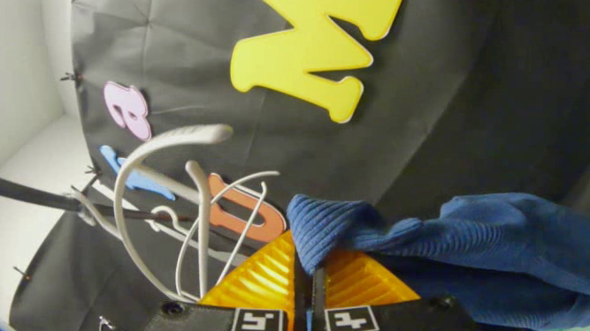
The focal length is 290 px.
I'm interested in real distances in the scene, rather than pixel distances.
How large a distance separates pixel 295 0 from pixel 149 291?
4.516ft

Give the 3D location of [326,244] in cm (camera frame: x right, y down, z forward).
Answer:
(1.4, 4.0, 12.2)

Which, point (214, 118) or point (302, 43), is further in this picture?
point (214, 118)

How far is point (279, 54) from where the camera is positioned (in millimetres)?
504

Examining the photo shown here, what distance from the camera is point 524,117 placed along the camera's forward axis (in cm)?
44.1

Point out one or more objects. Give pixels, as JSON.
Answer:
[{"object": "hangers", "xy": [196, 136]}]

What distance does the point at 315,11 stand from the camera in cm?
42.9

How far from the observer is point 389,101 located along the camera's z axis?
505 mm

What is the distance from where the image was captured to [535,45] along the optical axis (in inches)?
13.45

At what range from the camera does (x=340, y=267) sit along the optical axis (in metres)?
0.116

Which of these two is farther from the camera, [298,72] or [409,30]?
[298,72]

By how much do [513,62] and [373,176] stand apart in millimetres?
408

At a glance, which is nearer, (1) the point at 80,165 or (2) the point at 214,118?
(2) the point at 214,118

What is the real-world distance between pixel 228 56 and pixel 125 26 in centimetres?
38.8

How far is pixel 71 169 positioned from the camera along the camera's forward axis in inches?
60.73

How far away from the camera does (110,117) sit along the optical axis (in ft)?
2.802

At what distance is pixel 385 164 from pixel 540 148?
0.385 metres

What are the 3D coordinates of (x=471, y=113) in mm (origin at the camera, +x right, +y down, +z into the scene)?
(345, -101, 469)
